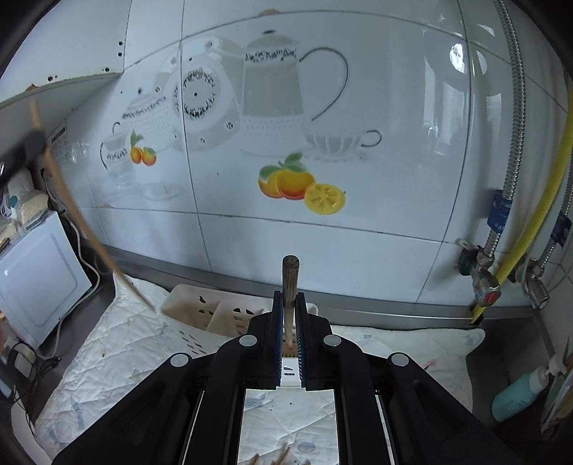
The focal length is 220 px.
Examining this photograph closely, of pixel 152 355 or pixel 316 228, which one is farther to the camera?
pixel 152 355

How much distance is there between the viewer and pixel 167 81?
194 millimetres

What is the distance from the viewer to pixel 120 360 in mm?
291

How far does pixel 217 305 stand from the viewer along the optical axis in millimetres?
287

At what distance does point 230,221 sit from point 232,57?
0.21 m

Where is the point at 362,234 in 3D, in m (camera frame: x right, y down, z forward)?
(0.091, -0.010, 0.250)

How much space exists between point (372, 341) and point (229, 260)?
0.821 ft

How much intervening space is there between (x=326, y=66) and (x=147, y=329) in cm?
51.5

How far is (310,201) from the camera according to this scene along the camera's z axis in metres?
0.25

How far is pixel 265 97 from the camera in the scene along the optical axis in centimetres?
19.2

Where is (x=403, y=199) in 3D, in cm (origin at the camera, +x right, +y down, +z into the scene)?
(12.8, -4.8, 21.3)

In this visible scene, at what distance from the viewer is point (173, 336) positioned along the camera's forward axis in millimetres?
357

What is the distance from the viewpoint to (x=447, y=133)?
15.9 cm

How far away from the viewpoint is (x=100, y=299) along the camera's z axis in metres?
0.43

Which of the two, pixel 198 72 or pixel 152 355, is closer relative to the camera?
pixel 198 72

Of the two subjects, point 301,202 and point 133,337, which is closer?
point 301,202

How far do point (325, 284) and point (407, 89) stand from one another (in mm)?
267
